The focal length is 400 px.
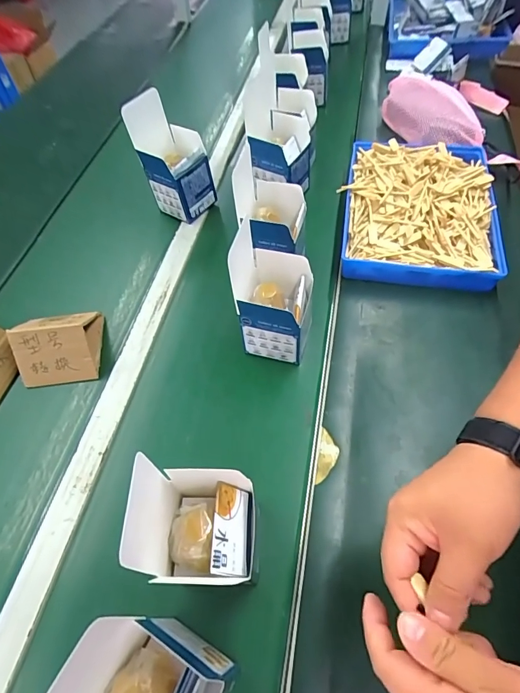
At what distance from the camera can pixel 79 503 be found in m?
0.467

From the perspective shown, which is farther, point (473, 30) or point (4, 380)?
point (473, 30)

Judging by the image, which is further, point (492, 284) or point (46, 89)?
point (46, 89)

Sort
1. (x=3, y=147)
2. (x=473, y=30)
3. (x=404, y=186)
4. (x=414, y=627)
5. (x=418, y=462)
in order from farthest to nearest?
(x=473, y=30) > (x=3, y=147) > (x=404, y=186) > (x=418, y=462) > (x=414, y=627)

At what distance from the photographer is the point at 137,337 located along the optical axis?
59.2 centimetres

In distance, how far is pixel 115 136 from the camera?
0.888m

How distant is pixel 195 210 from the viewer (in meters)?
0.712

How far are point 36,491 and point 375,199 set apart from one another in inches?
25.60

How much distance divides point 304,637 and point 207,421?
0.817 ft

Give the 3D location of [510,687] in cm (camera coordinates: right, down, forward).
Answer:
(13.8, 18.8, 21.9)

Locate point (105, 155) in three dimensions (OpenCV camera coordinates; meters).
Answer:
(-0.346, -0.429, 0.892)

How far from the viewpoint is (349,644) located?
390mm

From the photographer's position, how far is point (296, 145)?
2.294 feet

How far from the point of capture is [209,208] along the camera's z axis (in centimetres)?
74.4

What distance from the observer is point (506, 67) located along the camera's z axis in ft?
3.119

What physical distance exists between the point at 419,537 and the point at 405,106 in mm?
840

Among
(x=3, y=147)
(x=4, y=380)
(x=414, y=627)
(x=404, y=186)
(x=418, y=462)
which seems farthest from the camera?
(x=3, y=147)

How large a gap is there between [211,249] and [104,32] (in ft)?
3.022

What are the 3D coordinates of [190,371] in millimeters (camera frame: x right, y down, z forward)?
(-96, 34, 546)

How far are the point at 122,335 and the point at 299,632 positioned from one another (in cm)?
44.6

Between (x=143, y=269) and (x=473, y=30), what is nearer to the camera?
(x=143, y=269)

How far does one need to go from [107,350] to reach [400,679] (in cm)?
51.9

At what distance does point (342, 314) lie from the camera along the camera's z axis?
0.590 metres
